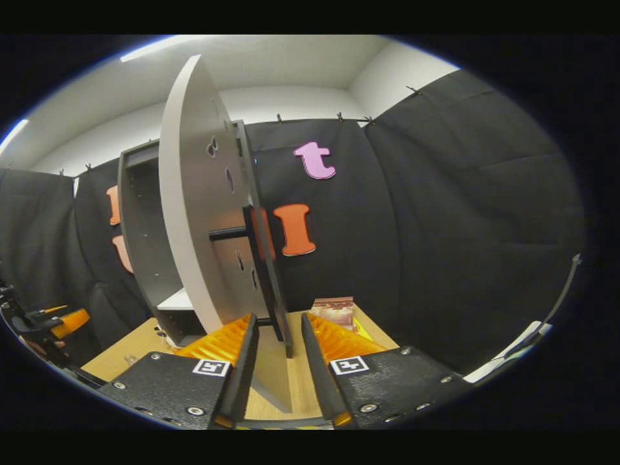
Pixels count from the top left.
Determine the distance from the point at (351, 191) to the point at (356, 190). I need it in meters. 0.036 meters
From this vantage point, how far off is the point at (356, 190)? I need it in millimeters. 1114 millimeters
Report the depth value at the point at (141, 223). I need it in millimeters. 511 millimeters
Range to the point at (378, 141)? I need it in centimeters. 111.8 centimeters
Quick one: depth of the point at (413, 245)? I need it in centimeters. 105.0 centimeters
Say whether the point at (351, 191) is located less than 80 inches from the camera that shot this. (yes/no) yes
